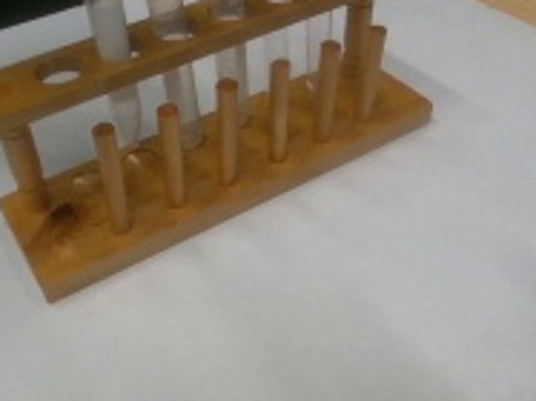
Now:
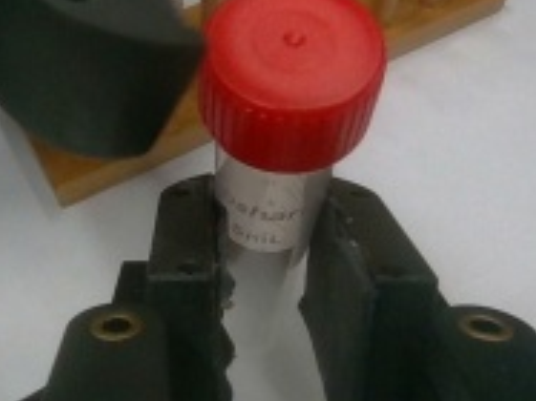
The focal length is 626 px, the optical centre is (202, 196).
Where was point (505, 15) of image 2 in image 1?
[433, 127]
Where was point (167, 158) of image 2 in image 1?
[145, 256]
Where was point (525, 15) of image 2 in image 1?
[450, 126]
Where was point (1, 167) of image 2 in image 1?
out of view
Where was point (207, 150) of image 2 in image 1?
[181, 249]
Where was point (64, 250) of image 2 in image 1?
[48, 340]
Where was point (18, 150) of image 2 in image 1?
[13, 257]
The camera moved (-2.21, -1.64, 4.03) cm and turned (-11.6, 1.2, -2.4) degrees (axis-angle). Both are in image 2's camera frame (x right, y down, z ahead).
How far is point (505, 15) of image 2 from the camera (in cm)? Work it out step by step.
Match in image 1: (433, 127)
Lens distortion: small
Corrected for the turn = (433, 127) rotated by (11.6, -1.2, 2.4) degrees = (433, 5)
Parallax in x = 433 - 505 = -72 px
Pixels from centre = 433 - 202 = 231 px
Depth = (focal length · move right - pixels from centre · move ahead) / parallax = (626 · (-2.21) - 231 · 4.03) / (-72) = (-1383.46 - 930.93) / (-72) = -2314.39 / (-72) = 32.1 cm
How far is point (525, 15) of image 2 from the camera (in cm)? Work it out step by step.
Match in image 1: (450, 126)
Lens distortion: small
Corrected for the turn = (450, 126) rotated by (11.6, -1.2, 2.4) degrees = (451, 5)
Parallax in x = 451 - 525 = -74 px
Pixels from centre = 451 - 202 = 249 px
Depth = (focal length · move right - pixels from centre · move ahead) / parallax = (626 · (-2.21) - 249 · 4.03) / (-74) = (-1383.46 - 1003.47) / (-74) = -2386.93 / (-74) = 32.3 cm
